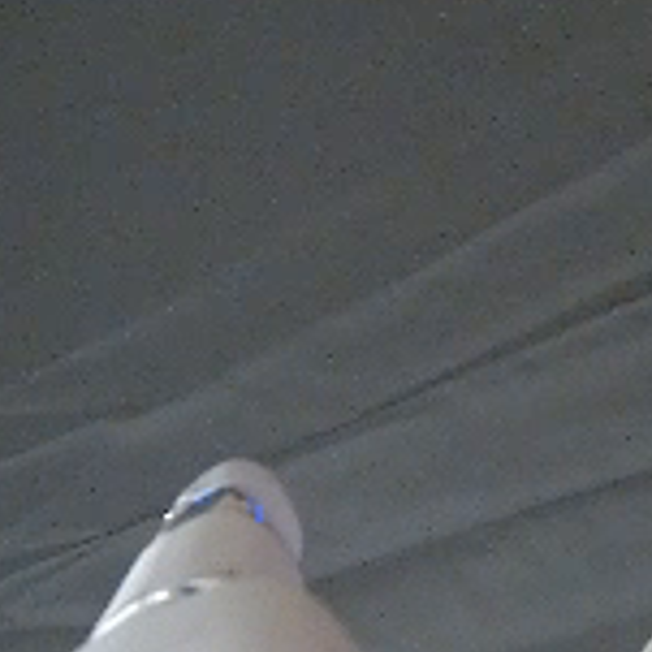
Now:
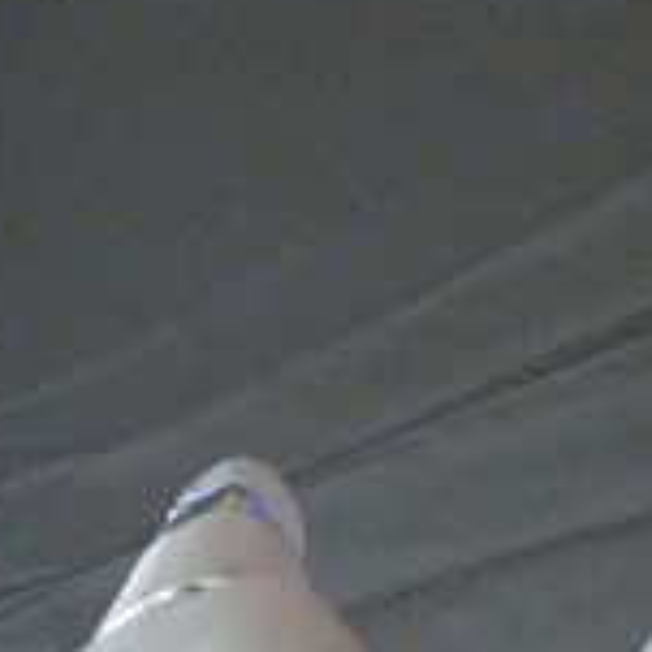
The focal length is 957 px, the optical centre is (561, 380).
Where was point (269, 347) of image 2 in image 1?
[298, 308]
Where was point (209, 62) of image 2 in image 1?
[231, 26]
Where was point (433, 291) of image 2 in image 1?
[459, 247]
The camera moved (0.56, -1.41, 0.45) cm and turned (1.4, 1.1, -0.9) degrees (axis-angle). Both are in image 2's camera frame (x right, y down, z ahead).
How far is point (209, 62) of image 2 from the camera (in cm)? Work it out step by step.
Same point in image 1: (231, 26)
Lens distortion: small, but non-square pixels can throw off triangulation
Depth by eye ≈ 82.1 cm
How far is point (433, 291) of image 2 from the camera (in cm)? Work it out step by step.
Same point in image 1: (459, 247)
Lens distortion: small, but non-square pixels can throw off triangulation
Depth by eye ≈ 70.7 cm
